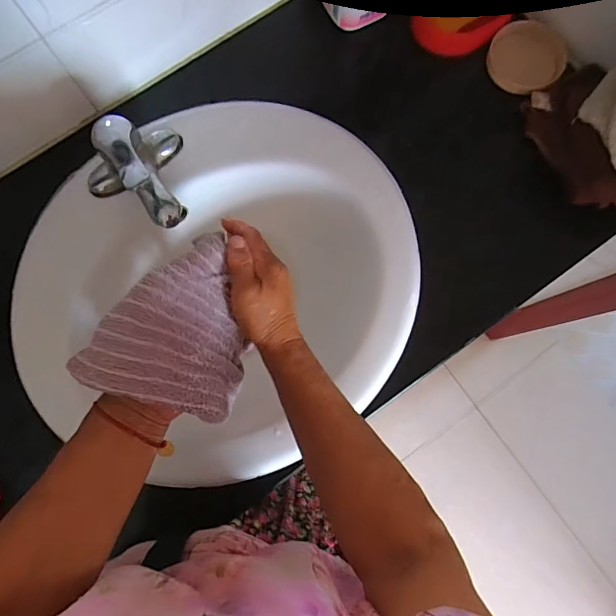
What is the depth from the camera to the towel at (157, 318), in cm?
35.9
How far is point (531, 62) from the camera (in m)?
0.553
